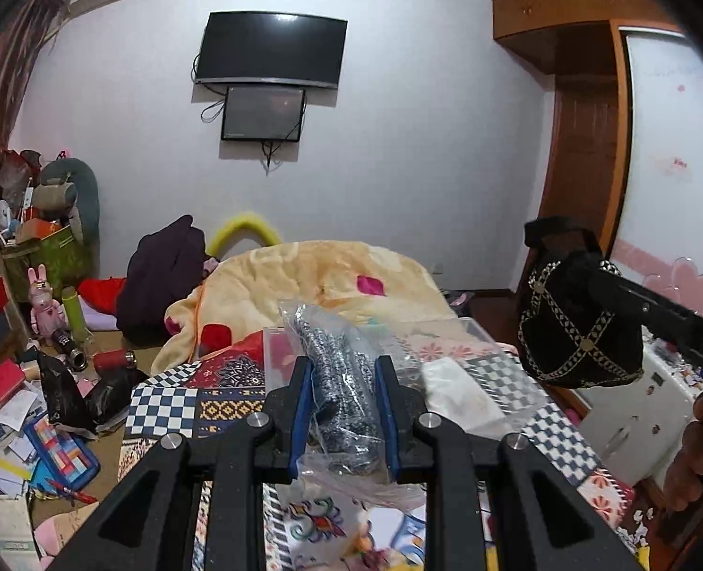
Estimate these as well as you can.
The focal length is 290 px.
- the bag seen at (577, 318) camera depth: 125mm
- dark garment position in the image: (166, 270)
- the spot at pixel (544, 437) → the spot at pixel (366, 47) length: 1797mm
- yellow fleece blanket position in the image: (307, 275)
